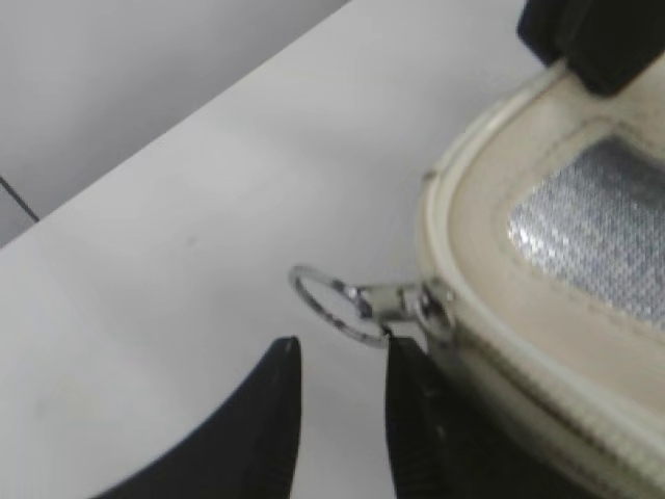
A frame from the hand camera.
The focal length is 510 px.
Q1. Figure out the distance from the fingertips to the zipper at (540,390). Tell me briefly.
A1. About 5.0 cm straight-line.

